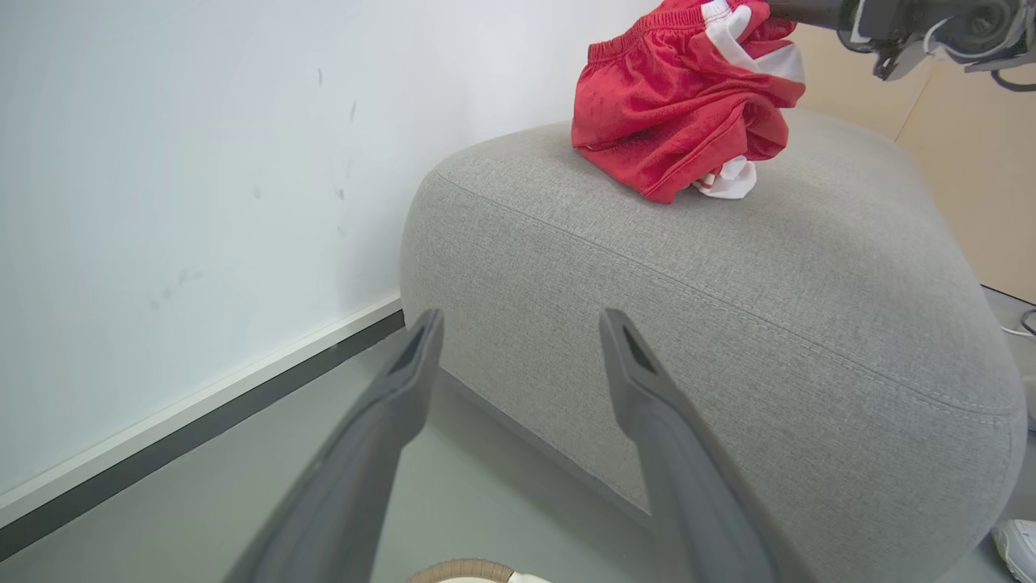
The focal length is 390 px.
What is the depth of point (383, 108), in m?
0.473
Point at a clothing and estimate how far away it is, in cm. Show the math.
Position in the image: (689, 83)
Opposite edges: (575, 101), (796, 101)
Span in the image = 796 - 575 = 221 px
True span: about 17.7 cm
Depth = focal length * true span / span in the image = 390 * 17.7 / 221 = 31.2 cm
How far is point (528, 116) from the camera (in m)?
0.702
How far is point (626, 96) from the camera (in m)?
0.322
